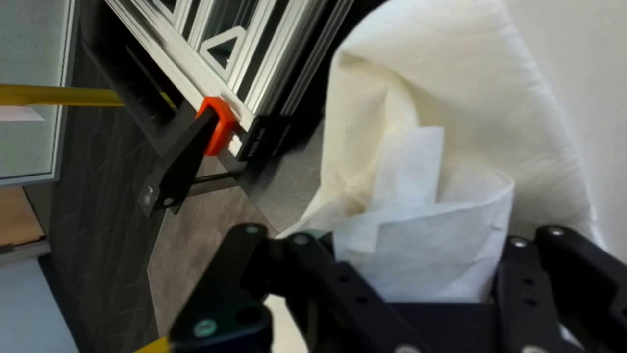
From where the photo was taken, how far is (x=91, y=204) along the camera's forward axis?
9.765 feet

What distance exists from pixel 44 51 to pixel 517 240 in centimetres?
350.6

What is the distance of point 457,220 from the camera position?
0.119m

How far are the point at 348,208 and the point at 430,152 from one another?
0.038 meters

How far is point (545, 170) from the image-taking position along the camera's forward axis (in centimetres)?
12.5

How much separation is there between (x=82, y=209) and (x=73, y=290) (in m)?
1.156

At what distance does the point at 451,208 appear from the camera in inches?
4.75

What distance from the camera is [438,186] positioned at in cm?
12.9

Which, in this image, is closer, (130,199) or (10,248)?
(130,199)

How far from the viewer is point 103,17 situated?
0.368 m

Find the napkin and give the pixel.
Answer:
(456, 88)

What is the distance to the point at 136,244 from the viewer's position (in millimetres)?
2556

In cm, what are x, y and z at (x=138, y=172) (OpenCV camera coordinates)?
(-112.0, -2.4, 232.0)

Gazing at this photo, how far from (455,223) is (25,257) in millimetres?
5183

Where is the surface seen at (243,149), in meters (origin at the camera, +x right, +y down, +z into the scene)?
(-0.048, -0.018, 0.245)

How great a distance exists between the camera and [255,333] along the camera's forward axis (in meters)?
0.083

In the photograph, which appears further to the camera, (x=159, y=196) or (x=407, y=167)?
(x=159, y=196)

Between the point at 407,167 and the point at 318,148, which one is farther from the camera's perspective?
the point at 318,148
